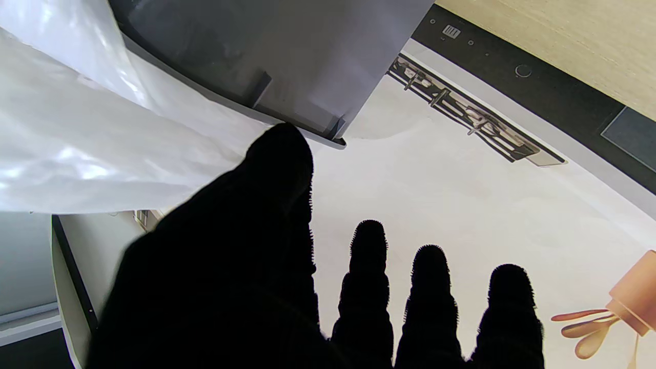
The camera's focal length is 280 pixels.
Please tell me the depth of the spot at x=162, y=23 as seen from the camera. A rough figure will do. 11 centimetres.
Which of the spot at x=21, y=255 and the spot at x=161, y=35 is the camera farther from? The spot at x=21, y=255.
How far back from the lens is the spot at x=320, y=72? A rough figure will do. 18 centimetres.
Assess if the spot at x=595, y=212 is at a larger distance from the camera than the spot at x=257, y=49. Write 1 for yes and 0 for no. 1
Camera distance of the spot at x=577, y=125? A rough figure will do. 41 centimetres.
So how far is the spot at x=577, y=125 from the spot at x=21, y=255? A rough figure will do. 218 centimetres.
